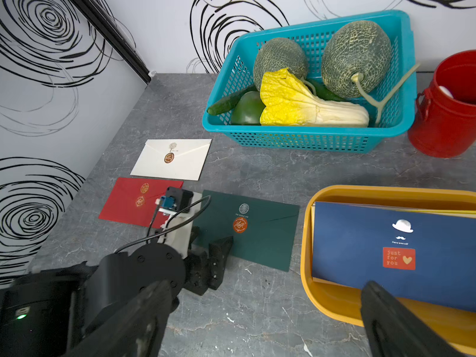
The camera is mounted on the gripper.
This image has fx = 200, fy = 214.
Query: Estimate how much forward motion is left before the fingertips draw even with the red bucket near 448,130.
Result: Around 228 millimetres to go.
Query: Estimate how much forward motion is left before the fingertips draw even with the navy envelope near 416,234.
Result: Around 136 millimetres to go.
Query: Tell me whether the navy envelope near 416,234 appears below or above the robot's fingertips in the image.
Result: The navy envelope near 416,234 appears above the robot's fingertips in the image.
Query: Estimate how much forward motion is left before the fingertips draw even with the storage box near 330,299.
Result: Around 120 millimetres to go.
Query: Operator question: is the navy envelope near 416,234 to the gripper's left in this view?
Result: No
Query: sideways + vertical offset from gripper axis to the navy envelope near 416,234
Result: It's 193 millimetres to the right and 87 millimetres down in the gripper's frame.
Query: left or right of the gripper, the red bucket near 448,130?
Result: The answer is right.
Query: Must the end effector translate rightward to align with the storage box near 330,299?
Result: Yes
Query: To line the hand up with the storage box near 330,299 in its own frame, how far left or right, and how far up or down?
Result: To line the gripper up with the storage box near 330,299 in its own frame, it should move 92 millimetres to the right and 183 millimetres down.
